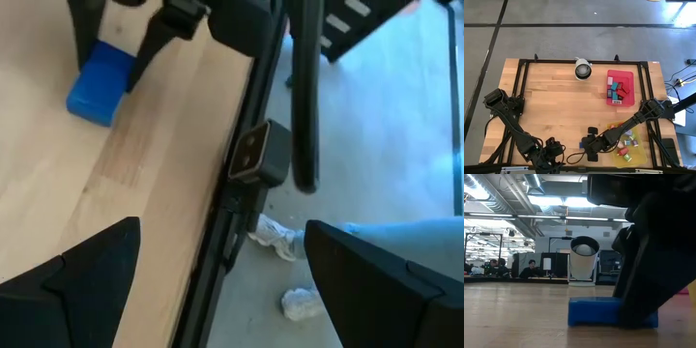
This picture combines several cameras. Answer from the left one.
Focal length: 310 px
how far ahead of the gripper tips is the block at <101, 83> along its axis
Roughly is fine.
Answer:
Approximately 0.15 m.
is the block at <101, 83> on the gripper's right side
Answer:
no
